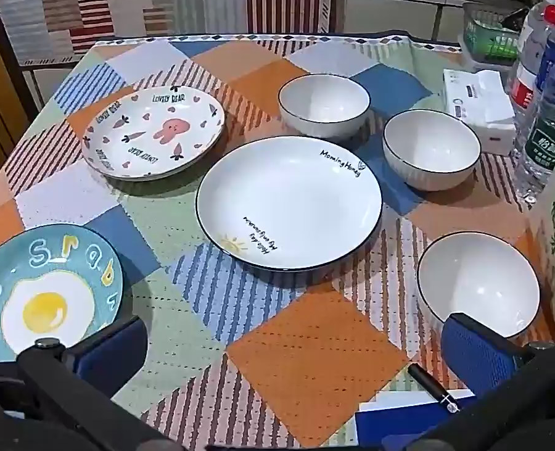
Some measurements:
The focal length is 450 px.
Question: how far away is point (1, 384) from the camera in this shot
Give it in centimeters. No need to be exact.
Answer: Roughly 8 centimeters.

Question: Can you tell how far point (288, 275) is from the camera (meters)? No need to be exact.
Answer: Its depth is about 0.46 meters.

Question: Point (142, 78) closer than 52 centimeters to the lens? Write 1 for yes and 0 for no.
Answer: 0

